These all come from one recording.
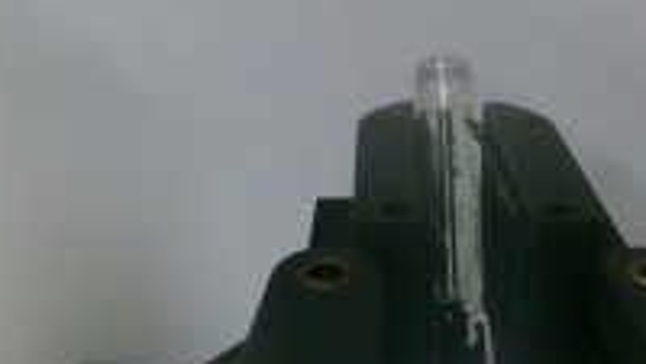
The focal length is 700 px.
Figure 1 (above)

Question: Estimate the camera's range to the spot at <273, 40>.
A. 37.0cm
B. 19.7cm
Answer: B

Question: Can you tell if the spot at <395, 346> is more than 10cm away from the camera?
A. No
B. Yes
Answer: A

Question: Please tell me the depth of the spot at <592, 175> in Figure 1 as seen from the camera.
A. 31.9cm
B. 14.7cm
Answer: B

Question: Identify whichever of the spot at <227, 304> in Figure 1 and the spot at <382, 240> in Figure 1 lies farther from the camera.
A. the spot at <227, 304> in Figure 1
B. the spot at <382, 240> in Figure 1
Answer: A

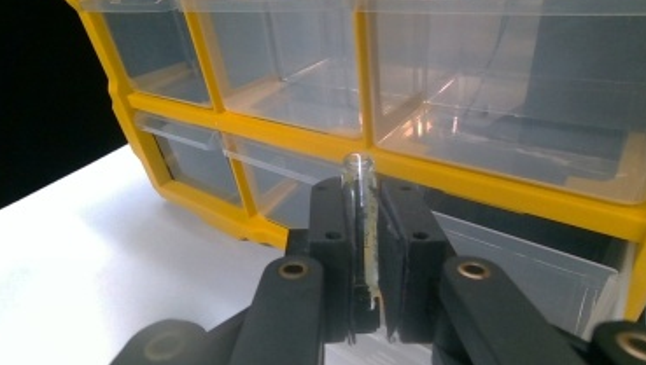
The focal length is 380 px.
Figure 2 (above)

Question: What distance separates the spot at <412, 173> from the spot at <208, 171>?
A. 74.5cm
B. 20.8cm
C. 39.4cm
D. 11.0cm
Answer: B

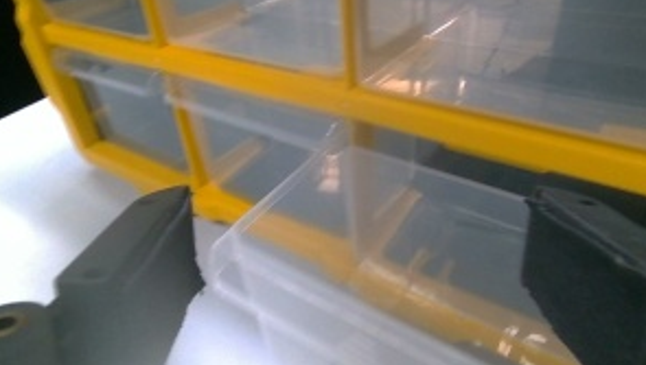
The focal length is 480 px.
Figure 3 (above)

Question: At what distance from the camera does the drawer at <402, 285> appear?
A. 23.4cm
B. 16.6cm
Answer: A

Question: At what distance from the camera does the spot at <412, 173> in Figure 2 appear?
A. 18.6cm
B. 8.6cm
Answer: A

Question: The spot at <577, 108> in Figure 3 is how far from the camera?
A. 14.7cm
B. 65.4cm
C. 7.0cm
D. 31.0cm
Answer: A

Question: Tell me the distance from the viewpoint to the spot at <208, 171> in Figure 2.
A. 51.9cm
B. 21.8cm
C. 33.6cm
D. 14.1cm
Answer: C

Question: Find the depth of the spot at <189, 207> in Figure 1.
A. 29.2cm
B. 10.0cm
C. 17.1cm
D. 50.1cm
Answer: C

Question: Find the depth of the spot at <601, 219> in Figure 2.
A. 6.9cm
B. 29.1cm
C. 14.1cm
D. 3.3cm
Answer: C

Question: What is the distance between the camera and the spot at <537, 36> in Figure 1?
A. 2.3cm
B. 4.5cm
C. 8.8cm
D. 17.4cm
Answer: D

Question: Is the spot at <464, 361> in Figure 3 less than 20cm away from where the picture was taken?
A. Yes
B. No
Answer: A

